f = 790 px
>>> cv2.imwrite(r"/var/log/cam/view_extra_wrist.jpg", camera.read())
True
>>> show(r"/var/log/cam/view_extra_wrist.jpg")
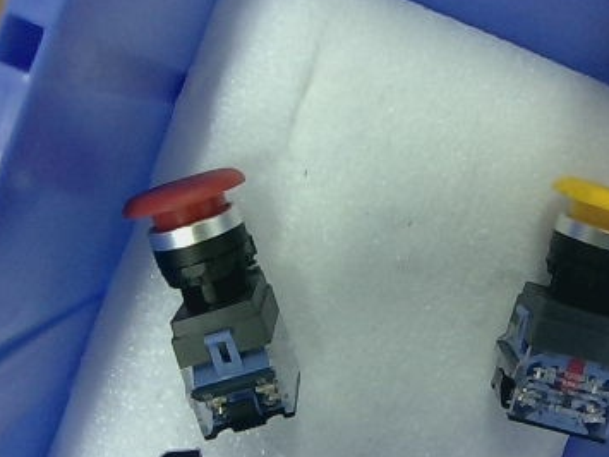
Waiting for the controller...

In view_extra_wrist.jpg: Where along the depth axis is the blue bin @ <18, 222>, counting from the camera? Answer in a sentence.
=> The blue bin @ <18, 222> appears at a camera distance of 190 millimetres.
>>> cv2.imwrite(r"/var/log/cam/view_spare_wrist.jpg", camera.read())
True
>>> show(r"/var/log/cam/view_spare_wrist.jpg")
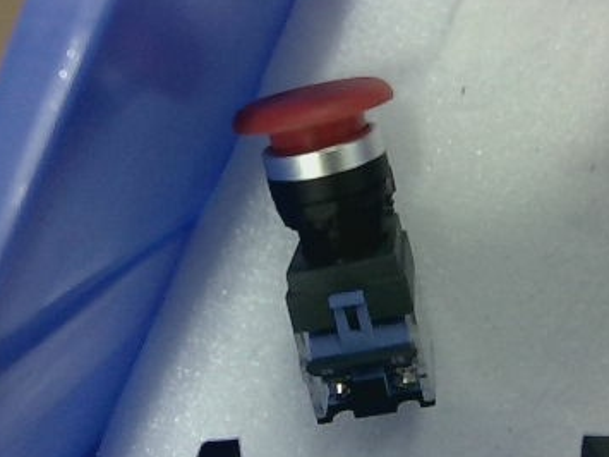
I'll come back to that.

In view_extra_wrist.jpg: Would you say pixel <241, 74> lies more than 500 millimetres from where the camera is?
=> Nope.
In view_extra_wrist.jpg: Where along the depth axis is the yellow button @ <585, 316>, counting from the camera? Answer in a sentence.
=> The distance from the camera to the yellow button @ <585, 316> is 243 millimetres.
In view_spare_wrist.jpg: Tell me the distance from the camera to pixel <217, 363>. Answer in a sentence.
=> The distance between the lens and pixel <217, 363> is 232 millimetres.
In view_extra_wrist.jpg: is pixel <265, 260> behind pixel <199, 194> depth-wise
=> Yep.
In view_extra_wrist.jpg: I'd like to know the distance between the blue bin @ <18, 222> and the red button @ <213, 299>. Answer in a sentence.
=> Measured point to point, the blue bin @ <18, 222> and the red button @ <213, 299> are 73 millimetres apart.
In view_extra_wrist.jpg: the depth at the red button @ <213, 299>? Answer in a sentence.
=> The depth at the red button @ <213, 299> is 246 millimetres.
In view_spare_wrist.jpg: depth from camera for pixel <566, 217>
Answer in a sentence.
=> Along the camera's viewing axis, pixel <566, 217> is 209 millimetres out.
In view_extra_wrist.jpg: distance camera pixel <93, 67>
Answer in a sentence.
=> Pixel <93, 67> sits 193 millimetres from the camera.
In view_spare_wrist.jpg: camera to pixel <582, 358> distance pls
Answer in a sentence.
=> Seen from the camera, pixel <582, 358> lies at a depth of 217 millimetres.
